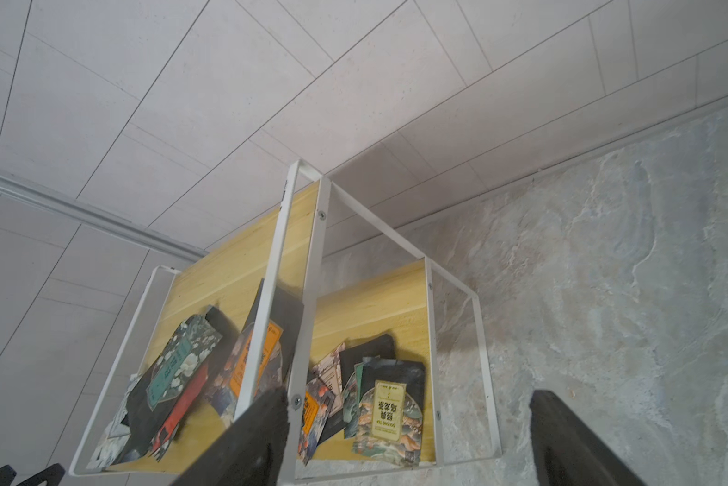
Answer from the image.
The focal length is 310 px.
the tan-labelled tea bag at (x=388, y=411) side-to-side offset from the gripper axis ... 2.1 cm left
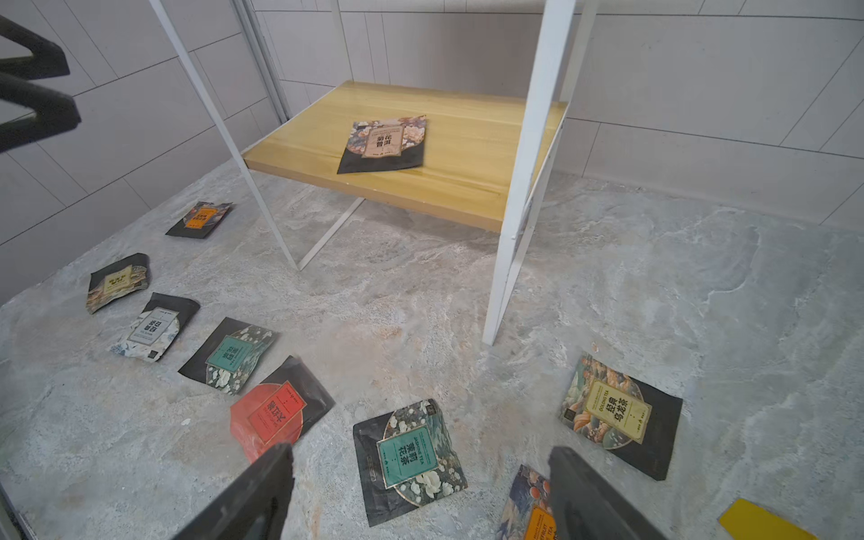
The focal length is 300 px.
the tea bag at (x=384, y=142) side-to-side offset from the gripper axis ... 3.8 cm left
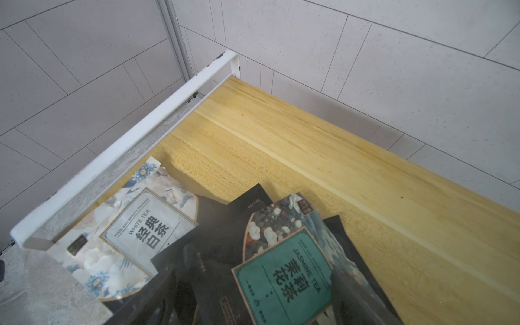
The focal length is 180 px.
the white-labelled tea bag at (x=140, y=228) side-to-side offset from the gripper axis ... 7.2 cm left
